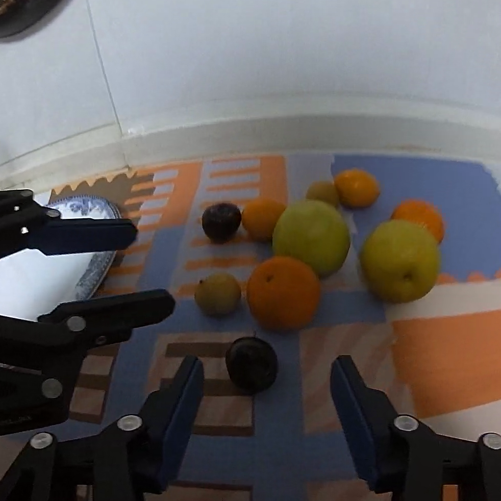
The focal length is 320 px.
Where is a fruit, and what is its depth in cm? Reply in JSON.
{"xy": [311, 232], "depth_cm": 18.2}
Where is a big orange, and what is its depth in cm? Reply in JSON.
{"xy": [283, 292], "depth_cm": 16.1}
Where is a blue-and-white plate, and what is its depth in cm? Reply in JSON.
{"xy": [25, 284], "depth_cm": 22.4}
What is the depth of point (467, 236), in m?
0.22
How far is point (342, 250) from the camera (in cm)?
18.7
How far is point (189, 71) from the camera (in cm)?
27.9
